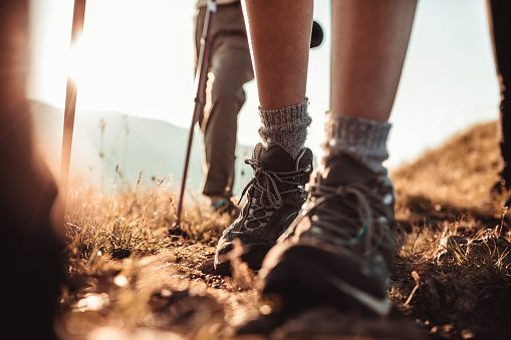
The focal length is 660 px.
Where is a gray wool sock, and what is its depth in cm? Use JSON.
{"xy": [356, 140], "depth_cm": 90.0}
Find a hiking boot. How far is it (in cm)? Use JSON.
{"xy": [337, 244], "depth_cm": 85.6}
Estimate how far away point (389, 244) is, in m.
0.90
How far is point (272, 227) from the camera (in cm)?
116.2
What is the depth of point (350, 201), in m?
0.89
